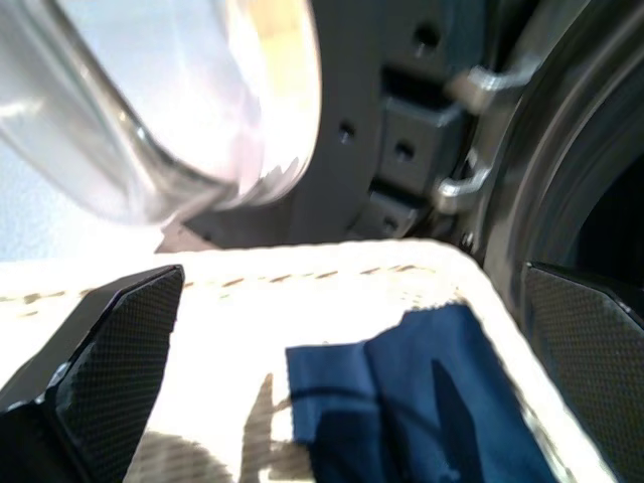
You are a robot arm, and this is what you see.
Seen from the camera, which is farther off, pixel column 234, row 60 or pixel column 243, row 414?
Pixel column 243, row 414

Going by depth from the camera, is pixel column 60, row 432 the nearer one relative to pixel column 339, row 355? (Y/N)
Y

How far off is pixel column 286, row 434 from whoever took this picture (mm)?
223 millimeters

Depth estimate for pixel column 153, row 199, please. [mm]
203 millimeters

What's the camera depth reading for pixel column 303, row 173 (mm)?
210 millimeters

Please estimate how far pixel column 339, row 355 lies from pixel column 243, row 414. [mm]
66 millimeters

